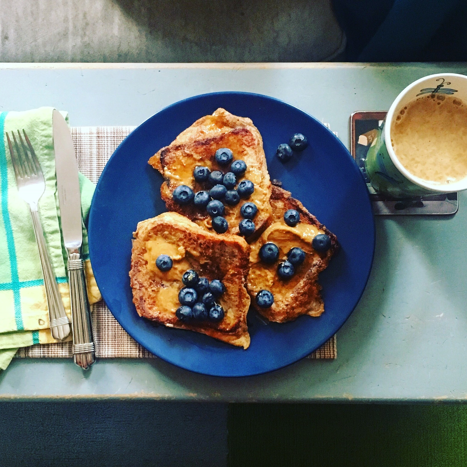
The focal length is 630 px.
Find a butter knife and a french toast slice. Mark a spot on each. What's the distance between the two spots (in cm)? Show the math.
Butter knife: pixel (73, 242), depth: about 58.8 cm
French toast slice: pixel (305, 273), depth: about 58.1 cm
Gap across the image: about 21.7 cm
Depth gap = 58.8 - 58.1 = 0.7 cm
Total distance = sqrt(gap across the image^2 + depth gap^2) = sqrt(21.7^2 + 0.7^2) = 21.7 cm
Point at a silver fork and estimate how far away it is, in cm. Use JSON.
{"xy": [32, 196], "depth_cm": 59.6}
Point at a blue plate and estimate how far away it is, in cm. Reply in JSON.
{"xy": [299, 176], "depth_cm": 59.9}
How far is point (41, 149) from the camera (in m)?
0.60
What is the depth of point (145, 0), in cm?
69.7
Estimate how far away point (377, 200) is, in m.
0.61
